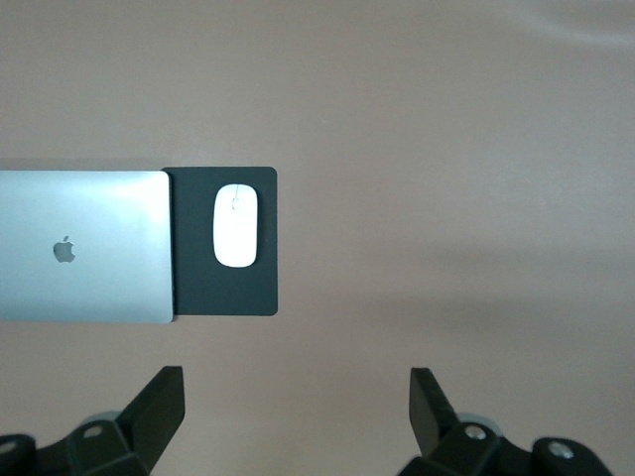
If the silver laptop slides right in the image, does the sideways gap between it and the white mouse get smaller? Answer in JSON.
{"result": "yes"}
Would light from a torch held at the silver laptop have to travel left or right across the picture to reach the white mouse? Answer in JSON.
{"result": "right"}
